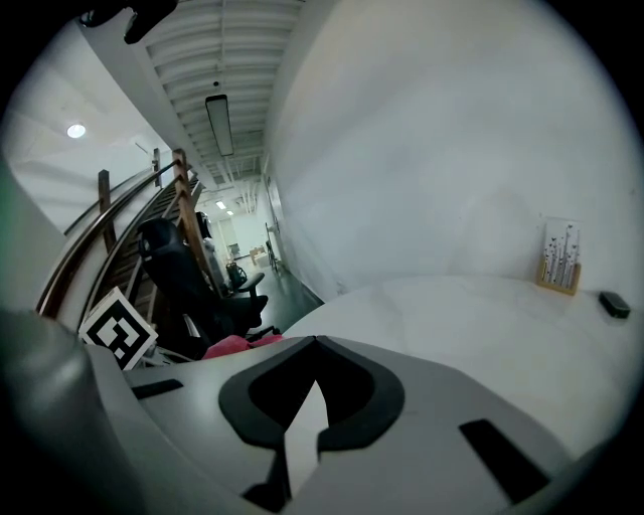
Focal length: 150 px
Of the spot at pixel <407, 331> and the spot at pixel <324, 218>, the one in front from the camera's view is the spot at pixel <407, 331>.
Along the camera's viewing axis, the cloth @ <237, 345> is two hundred fourteen millimetres out.
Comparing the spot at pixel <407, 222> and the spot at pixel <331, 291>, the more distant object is the spot at pixel <331, 291>.
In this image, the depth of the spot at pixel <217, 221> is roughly three thousand two hundred ninety-four millimetres.
